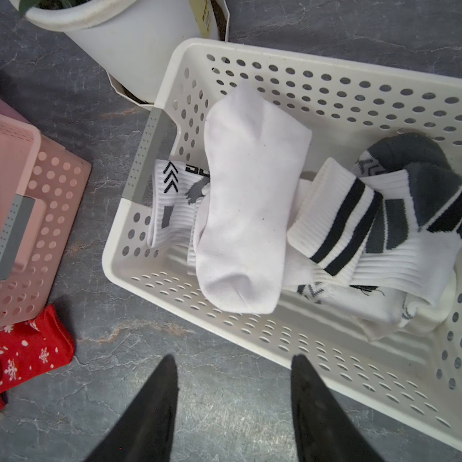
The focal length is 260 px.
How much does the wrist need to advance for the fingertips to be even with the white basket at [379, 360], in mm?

92

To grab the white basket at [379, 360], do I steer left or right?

right

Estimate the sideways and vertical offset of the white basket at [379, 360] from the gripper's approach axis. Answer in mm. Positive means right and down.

(128, 113)

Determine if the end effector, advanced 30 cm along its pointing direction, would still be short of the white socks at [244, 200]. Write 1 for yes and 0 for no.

0

